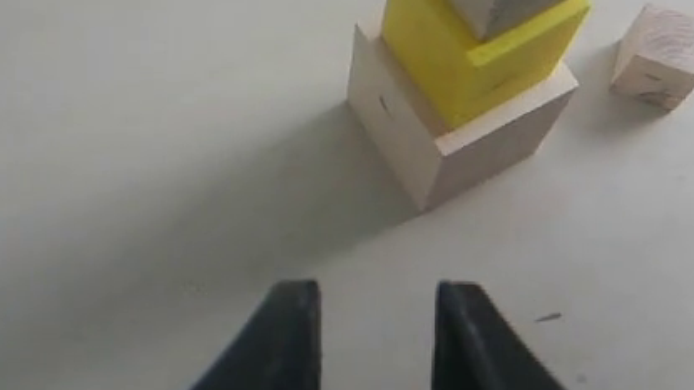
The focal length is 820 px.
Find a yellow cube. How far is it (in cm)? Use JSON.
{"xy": [465, 76], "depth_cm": 33.3}
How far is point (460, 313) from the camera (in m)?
0.105
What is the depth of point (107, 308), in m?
0.405
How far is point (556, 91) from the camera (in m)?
0.389
